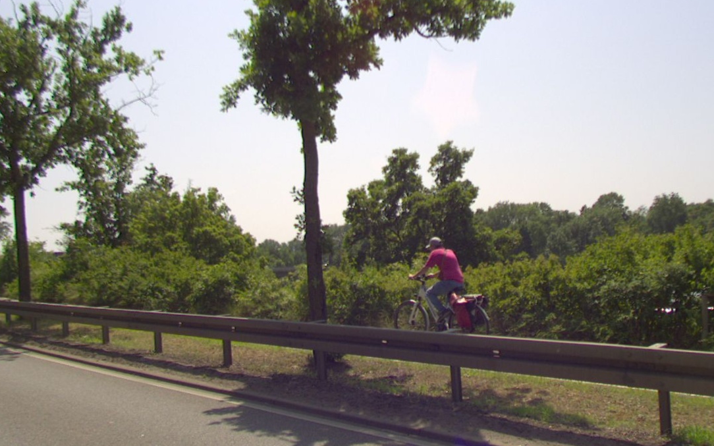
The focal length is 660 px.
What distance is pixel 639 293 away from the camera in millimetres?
8731

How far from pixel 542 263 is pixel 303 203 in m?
5.05

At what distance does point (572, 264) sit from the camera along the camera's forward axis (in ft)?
36.3

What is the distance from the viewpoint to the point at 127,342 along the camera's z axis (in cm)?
1276

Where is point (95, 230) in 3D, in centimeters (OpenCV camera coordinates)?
(-1045, 32, 2671)

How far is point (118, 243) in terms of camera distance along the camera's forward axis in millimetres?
28165

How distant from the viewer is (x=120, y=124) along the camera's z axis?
16.8m

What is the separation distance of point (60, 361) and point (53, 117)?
902 cm

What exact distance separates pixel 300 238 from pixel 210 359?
8.50 ft

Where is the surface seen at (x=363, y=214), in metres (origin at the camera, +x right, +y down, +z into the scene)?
(0.20, -0.25, 20.08)

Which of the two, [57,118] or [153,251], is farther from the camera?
[153,251]

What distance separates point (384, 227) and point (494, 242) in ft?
10.4

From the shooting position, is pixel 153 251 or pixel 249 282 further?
pixel 153 251

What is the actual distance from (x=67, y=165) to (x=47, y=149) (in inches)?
50.7

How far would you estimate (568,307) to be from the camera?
9728 mm

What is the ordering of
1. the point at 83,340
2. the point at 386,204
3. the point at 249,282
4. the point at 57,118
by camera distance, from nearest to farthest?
1. the point at 83,340
2. the point at 249,282
3. the point at 57,118
4. the point at 386,204

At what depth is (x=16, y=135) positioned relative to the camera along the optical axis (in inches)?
674

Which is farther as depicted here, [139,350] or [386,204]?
[386,204]

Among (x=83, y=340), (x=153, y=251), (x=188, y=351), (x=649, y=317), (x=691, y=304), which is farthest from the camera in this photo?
(x=153, y=251)

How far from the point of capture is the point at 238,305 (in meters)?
15.8

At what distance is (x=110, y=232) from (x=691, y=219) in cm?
2517

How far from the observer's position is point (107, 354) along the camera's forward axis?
10.7 m

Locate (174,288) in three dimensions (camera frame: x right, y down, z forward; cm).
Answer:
(-488, 171, 1773)
